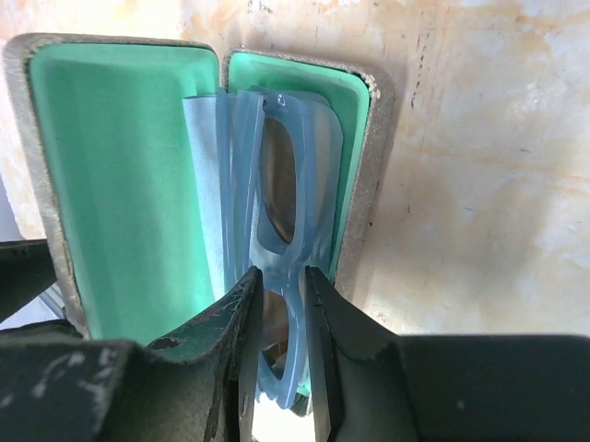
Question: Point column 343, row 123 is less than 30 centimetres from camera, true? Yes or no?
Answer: Yes

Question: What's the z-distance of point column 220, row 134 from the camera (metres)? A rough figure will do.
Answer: Approx. 0.14 metres

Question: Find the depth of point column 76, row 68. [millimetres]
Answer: Approx. 107 millimetres

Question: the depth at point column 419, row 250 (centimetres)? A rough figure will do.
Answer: Approx. 13 centimetres

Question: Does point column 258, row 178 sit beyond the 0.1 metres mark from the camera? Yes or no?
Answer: Yes

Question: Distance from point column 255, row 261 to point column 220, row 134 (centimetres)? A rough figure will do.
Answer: Approx. 5 centimetres

